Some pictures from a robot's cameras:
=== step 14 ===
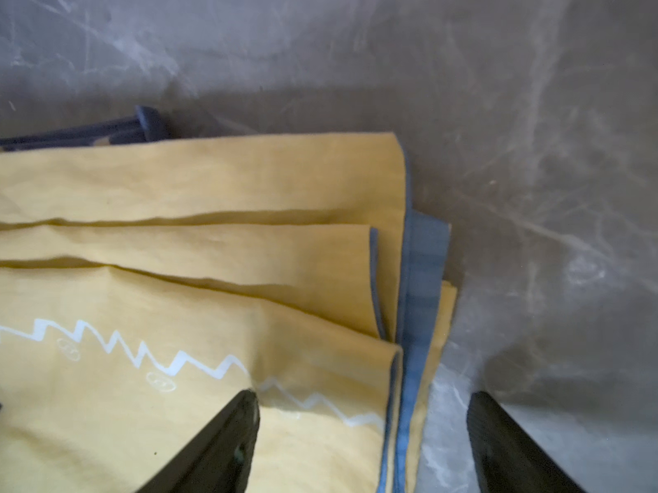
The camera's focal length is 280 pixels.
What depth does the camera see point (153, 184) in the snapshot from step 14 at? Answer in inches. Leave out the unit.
3.6

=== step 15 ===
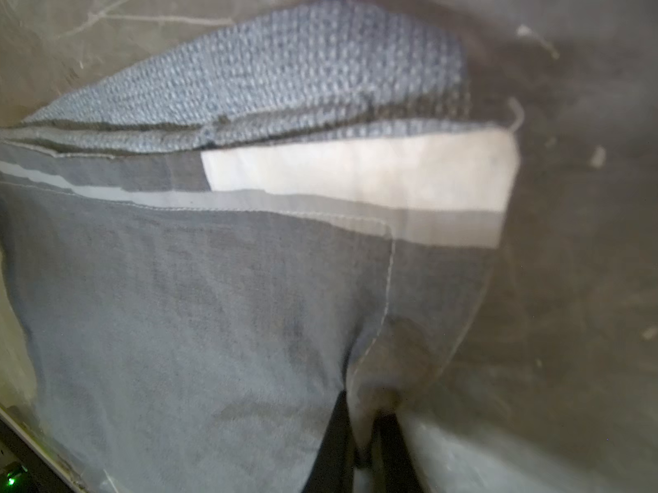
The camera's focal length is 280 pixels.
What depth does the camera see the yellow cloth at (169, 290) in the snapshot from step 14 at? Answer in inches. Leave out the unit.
3.9

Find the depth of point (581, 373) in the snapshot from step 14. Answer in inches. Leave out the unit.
3.2

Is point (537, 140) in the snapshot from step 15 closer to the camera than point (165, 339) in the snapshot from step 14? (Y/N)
Y

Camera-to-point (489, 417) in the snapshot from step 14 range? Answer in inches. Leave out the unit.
3.0

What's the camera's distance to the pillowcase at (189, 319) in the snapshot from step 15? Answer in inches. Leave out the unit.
4.6

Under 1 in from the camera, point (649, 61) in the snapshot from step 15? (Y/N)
N

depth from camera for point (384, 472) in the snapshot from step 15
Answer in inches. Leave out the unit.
2.4

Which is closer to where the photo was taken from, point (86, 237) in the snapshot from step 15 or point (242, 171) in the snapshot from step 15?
point (242, 171) in the snapshot from step 15

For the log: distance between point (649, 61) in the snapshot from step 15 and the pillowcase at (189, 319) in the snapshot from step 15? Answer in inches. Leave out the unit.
6.2

